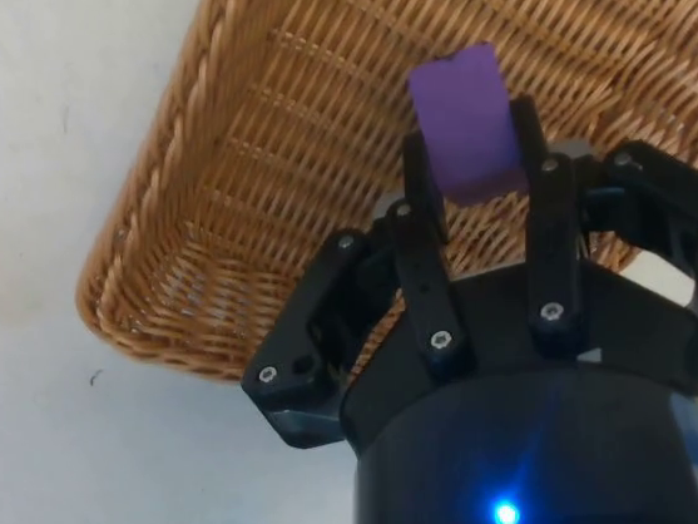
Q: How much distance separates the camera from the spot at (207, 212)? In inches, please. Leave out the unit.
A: 13.8
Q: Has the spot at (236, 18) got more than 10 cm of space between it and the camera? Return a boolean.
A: true
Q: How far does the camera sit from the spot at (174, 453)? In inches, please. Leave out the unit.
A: 19.7
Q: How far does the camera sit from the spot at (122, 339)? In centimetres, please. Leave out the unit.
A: 32.4
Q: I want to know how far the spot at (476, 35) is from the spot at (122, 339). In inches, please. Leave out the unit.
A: 7.5
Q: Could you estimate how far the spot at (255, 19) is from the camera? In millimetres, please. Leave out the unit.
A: 256
